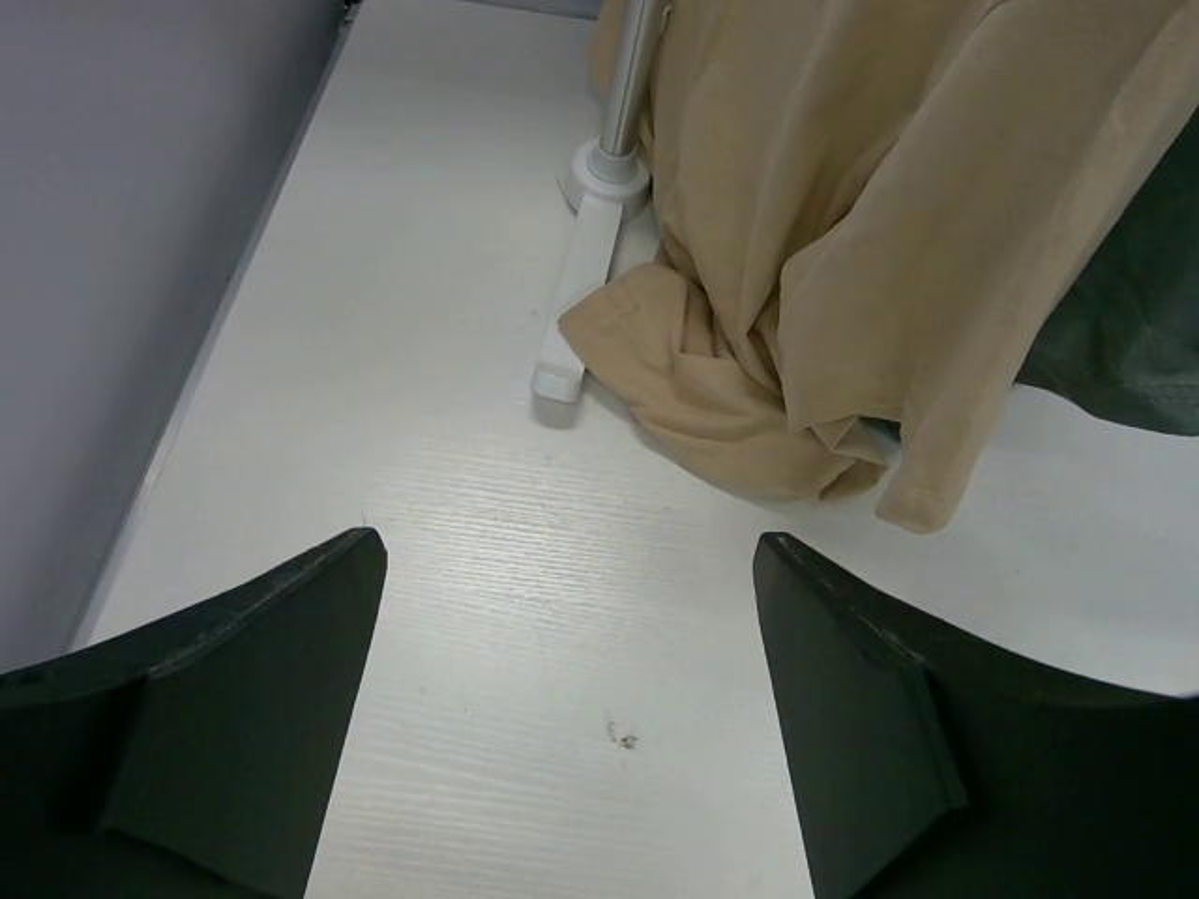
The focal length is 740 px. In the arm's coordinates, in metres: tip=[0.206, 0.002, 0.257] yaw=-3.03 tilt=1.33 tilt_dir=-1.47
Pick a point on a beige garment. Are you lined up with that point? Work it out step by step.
Beige garment: pixel (888, 176)
Spot straight below the gripper: (550, 708)
Error right in the image ≈ 0.105 m
Error up in the image ≈ 0.141 m
Image right, in the arm's axes = (cos(yaw), sin(yaw)) = (cos(-3.03), sin(-3.03)) = (-0.994, -0.111)
Image up, in the arm's axes = (-sin(yaw), cos(yaw)) = (0.111, -0.994)
Move = error right · image right + error up · image up = 0.105 · (-0.994, -0.111) + 0.141 · (0.111, -0.994) = (-0.089, -0.152) m
Target = tip + move = (0.206, 0.002) + (-0.089, -0.152) = (0.117, -0.150) m
Length of the move = √((-0.089)² + (-0.152)²) = 0.176 m
Lined up (within 0.02 m)? 0.176 ≥ 0.02, so no
